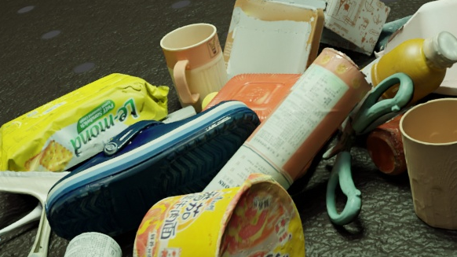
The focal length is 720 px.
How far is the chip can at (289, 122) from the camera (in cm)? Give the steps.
Edges: (336, 50), (217, 190)
Physical size parallel to the image plane: about 19.5 cm
Size in pixels = sqrt((336 - 217)^2 + (190 - 50)^2) = 184 px
Depth = focal length * physical size / size in pixels = 720 * 19.5 / 184 = 76.3 cm
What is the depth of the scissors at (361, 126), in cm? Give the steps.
Edges: (397, 73), (331, 222)
Physical size parallel to the image plane: about 17.3 cm
Size in pixels = sqrt((397 - 331)^2 + (222 - 73)^2) = 163 px
Depth = focal length * physical size / size in pixels = 720 * 17.3 / 163 = 76.4 cm
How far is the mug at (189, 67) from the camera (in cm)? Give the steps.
Edges: (172, 30), (198, 111)
Physical size parallel to the image plane: about 12.2 cm
Size in pixels = sqrt((198 - 172)^2 + (111 - 30)^2) = 85 px
Depth = focal length * physical size / size in pixels = 720 * 12.2 / 85 = 103.3 cm
